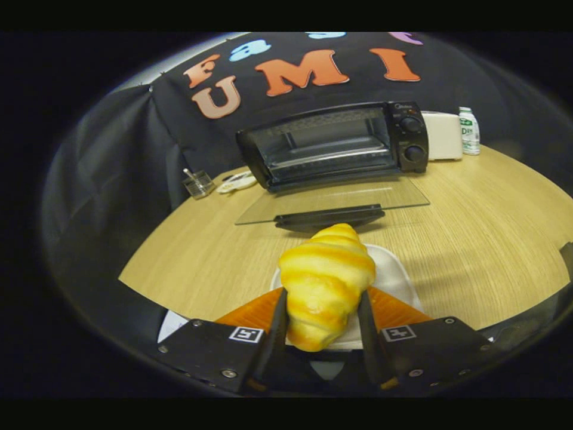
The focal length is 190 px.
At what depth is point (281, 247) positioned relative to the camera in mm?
292

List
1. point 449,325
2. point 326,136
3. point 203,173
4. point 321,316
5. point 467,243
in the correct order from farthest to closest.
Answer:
point 203,173, point 326,136, point 467,243, point 321,316, point 449,325

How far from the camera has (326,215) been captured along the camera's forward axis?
0.805 feet

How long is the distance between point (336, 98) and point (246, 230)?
0.754m

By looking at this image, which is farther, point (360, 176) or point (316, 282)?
point (360, 176)

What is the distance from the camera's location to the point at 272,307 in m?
0.112

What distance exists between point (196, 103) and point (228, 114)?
276 mm

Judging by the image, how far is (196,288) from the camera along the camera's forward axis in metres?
0.276

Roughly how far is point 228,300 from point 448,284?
0.869 feet

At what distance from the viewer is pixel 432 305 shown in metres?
0.117

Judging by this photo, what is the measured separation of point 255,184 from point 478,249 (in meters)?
0.600

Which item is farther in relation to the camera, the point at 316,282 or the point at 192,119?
the point at 192,119

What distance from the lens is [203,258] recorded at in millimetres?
349

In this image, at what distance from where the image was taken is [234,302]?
0.734 feet

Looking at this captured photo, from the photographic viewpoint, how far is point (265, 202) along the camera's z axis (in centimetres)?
43.8

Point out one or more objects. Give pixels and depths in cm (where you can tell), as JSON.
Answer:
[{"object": "wooden table", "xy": [474, 239], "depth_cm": 14.6}, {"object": "white appliance", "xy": [443, 135], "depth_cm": 27.9}, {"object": "black toaster oven", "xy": [333, 143]}, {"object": "white plate", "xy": [394, 278], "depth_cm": 15.8}, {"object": "small white bottle", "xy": [468, 131], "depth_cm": 26.5}, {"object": "small clear glass", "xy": [197, 183]}]

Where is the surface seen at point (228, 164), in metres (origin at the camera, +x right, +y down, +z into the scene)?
(-0.379, -0.359, 1.139)

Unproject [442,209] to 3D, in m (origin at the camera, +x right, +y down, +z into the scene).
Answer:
(0.226, -0.011, 0.213)
